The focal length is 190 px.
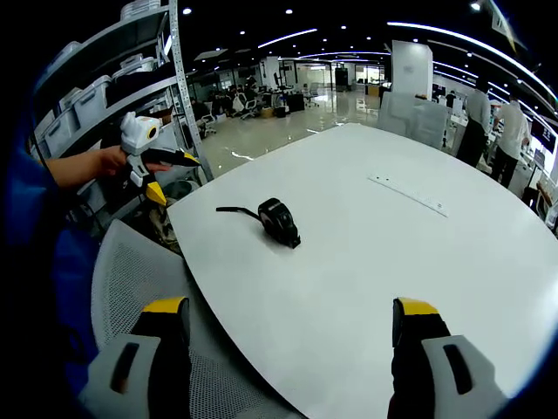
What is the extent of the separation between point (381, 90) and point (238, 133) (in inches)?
176.60

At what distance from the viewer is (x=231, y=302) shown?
0.311 meters

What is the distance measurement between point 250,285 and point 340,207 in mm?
294

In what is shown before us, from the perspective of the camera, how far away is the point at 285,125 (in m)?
3.773

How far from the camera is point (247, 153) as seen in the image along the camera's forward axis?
112.16 inches

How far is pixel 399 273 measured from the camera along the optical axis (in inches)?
12.04

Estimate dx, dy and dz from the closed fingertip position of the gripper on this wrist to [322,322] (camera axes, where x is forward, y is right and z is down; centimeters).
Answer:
(14.1, 5.6, 11.8)

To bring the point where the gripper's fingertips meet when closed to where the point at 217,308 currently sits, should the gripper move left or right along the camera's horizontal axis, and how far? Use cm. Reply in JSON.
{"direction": "left", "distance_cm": 13.4}

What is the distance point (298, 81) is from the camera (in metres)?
5.014

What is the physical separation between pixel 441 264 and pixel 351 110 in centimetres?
507.9

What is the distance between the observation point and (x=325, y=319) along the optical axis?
270 millimetres

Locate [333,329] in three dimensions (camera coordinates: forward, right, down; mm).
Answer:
(254, 77, 188)

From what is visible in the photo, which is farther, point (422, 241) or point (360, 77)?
point (360, 77)

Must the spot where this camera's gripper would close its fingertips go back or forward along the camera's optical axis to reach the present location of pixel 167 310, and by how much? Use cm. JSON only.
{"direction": "back", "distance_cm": 5.0}

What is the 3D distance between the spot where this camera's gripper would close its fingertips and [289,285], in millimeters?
215

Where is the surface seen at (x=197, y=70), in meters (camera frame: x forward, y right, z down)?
(4.228, -2.941, -4.772)

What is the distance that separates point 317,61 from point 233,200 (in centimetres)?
670.8

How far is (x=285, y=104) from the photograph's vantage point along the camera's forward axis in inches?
171.17

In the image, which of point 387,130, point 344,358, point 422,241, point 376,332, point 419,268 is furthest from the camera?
point 387,130

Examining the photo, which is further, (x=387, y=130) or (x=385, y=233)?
(x=387, y=130)

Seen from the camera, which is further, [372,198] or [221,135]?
[221,135]

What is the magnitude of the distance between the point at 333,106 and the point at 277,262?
212.91 inches

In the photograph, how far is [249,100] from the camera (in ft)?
14.882

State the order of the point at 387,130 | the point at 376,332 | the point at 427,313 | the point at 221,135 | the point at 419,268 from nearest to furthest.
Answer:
the point at 427,313
the point at 376,332
the point at 419,268
the point at 387,130
the point at 221,135

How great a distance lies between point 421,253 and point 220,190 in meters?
0.621

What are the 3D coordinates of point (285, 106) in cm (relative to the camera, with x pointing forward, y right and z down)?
(424.2, -1.5, -277.9)

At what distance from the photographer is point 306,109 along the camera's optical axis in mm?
4658
